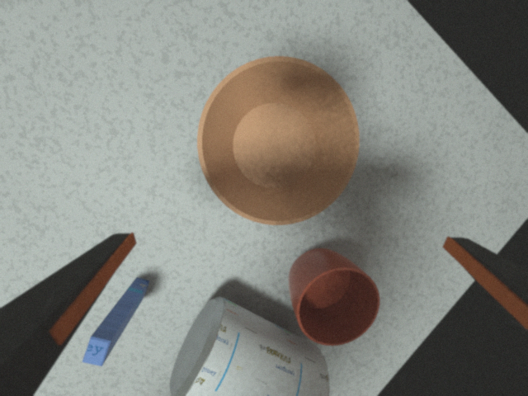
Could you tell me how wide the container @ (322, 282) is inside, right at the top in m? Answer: 0.065 m
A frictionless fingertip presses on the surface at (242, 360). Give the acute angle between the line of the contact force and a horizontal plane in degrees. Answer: 49 degrees
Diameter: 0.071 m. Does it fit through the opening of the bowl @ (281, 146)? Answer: Yes
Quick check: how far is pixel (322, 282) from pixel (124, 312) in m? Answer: 0.166 m
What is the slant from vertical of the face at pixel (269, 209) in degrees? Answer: 37 degrees
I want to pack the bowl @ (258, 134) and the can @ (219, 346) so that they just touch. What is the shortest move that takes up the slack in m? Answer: 0.071 m
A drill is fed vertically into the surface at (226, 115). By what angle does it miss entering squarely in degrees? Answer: 52 degrees
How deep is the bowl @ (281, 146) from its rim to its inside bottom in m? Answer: 0.027 m
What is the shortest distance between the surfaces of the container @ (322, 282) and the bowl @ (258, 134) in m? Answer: 0.040 m
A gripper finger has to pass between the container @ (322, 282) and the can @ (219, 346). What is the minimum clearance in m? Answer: 0.014 m
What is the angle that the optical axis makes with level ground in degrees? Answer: 77 degrees
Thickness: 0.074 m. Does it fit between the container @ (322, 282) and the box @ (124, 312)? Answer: Yes
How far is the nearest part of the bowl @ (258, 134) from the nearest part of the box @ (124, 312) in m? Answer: 0.102 m
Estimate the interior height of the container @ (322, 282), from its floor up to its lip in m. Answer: 0.041 m
